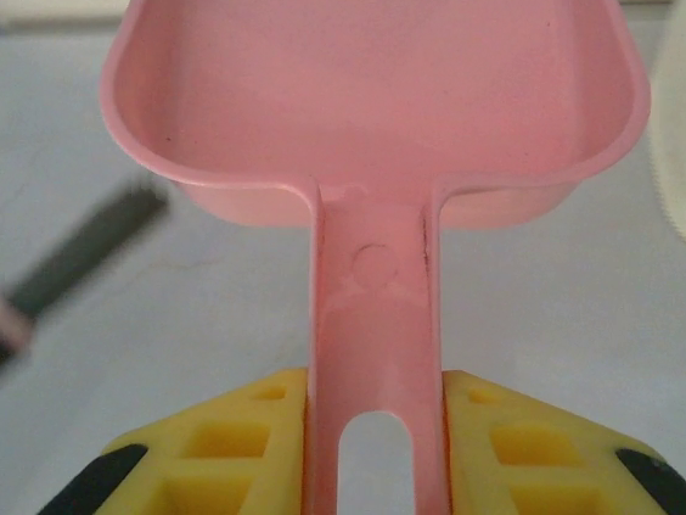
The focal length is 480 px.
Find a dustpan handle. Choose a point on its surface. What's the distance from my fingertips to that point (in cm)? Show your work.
Where the fingertips would meet: pixel (379, 393), depth ≈ 9.4 cm
Dustpan handle: pixel (376, 323), depth ≈ 8.8 cm
Ahead = object depth − fingertip depth = 8.8 − 9.4 = -0.6 cm
Right of the fingertips ≈ -0.1 cm
Down from the fingertips ≈ -1.5 cm
Distance = √(ahead² + right² + down²) = √((-0.6)² + (-0.1)² + (-1.5)²) = 1.6 cm
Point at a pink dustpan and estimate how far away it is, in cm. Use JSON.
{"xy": [381, 82], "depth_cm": 14.8}
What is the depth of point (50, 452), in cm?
38.2
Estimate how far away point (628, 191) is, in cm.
37.6
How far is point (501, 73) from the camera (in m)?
0.148
